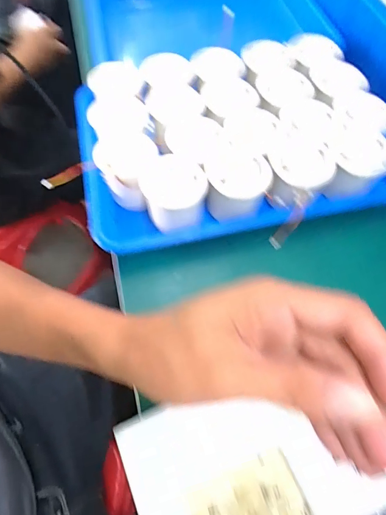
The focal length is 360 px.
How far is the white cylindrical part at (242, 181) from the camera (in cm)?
34.3
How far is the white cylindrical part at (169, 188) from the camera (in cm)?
33.5
